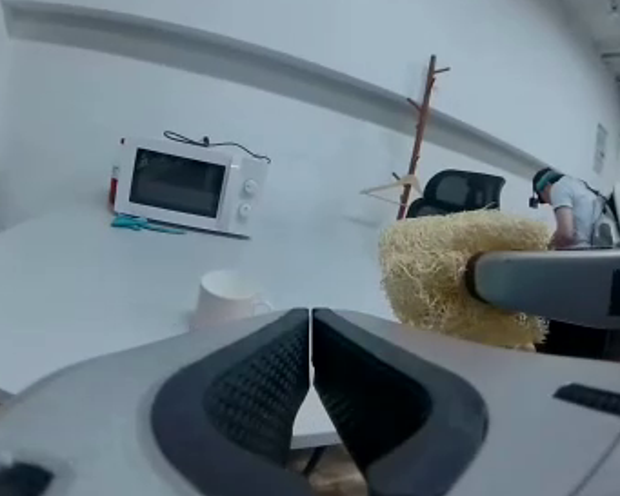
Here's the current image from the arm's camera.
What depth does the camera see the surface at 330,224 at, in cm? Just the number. 146.1
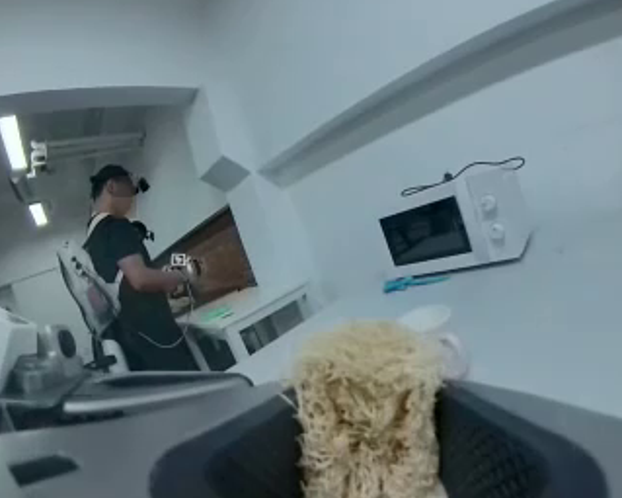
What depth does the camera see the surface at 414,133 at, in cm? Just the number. 120.1
